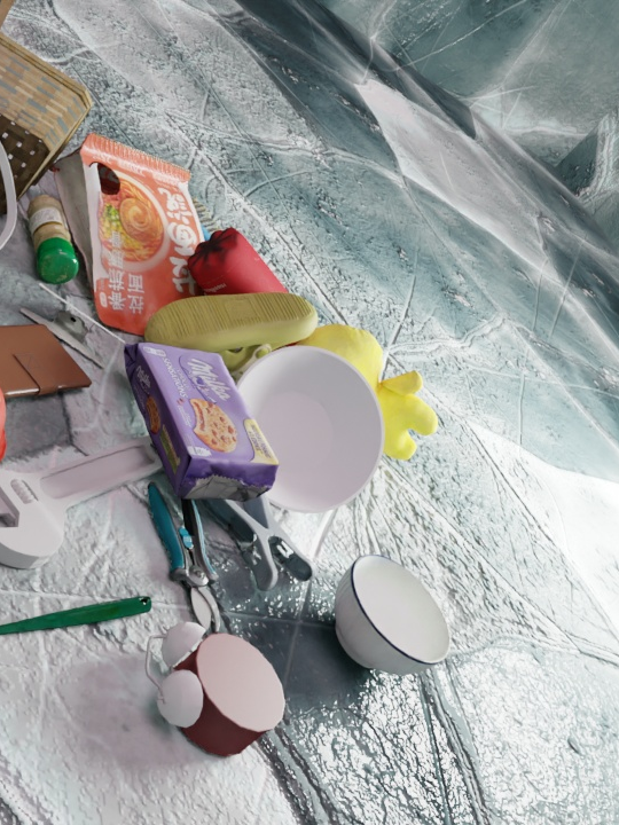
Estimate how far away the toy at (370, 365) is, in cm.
118.0
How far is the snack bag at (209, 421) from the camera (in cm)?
98.9
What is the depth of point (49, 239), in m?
1.09
